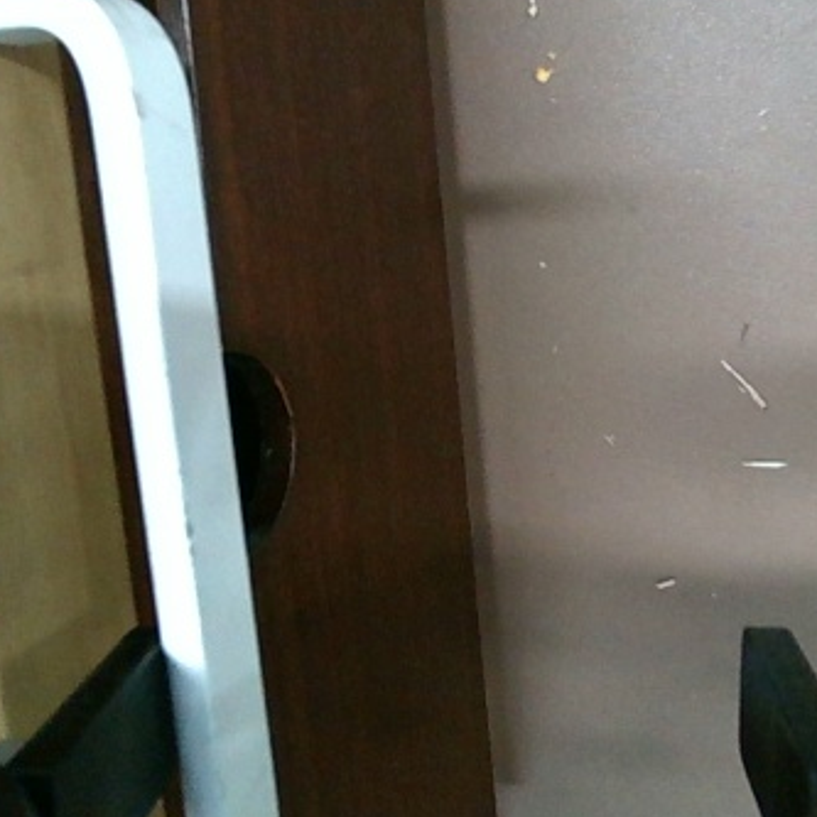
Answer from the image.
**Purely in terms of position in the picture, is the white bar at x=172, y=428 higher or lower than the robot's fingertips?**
higher

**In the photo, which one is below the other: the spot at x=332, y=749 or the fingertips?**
the spot at x=332, y=749

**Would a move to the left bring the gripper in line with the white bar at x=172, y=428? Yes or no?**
yes

